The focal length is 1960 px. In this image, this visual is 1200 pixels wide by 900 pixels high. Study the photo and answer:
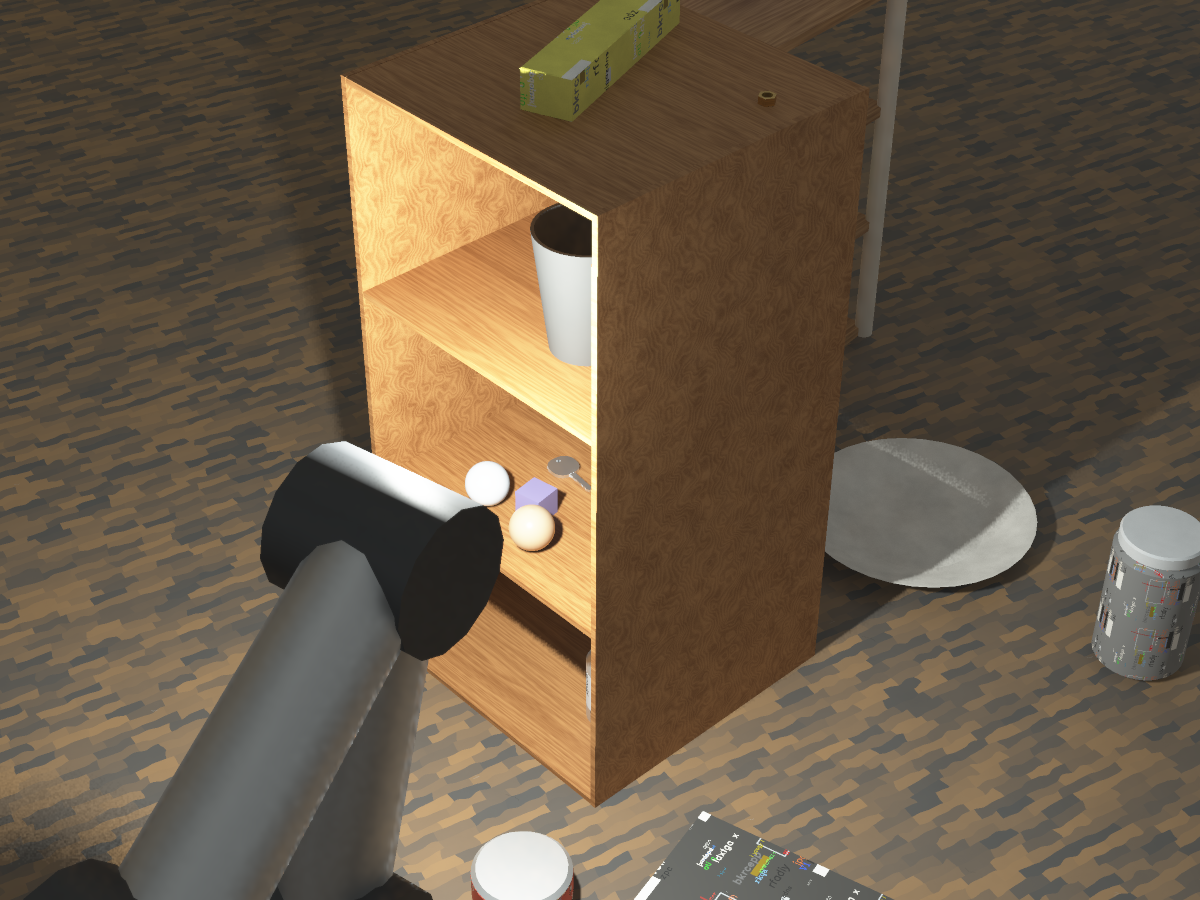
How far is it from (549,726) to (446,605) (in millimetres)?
537

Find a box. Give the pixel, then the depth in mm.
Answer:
(593, 55), 1474 mm

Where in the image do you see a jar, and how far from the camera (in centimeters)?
(1149, 593), 177.6 centimeters

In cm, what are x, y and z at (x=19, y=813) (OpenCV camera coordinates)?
(-50.7, 31.7, 170.8)

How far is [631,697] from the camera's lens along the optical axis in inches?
65.91

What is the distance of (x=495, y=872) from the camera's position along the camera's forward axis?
161.2 centimetres

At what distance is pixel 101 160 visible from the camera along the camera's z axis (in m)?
2.637

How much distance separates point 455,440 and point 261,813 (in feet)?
2.368

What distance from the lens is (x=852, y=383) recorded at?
223.1 centimetres

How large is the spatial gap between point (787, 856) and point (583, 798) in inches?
7.55

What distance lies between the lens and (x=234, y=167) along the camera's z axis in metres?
2.624

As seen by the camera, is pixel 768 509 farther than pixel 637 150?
Yes

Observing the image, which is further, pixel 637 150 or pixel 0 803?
pixel 0 803

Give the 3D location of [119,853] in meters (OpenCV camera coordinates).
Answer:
(-0.411, 0.345, 1.672)

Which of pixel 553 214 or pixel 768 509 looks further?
pixel 768 509

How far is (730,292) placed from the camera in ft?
4.937

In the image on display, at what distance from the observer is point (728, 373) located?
155.3 centimetres

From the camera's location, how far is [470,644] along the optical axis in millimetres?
1873

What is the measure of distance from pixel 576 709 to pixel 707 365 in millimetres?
425
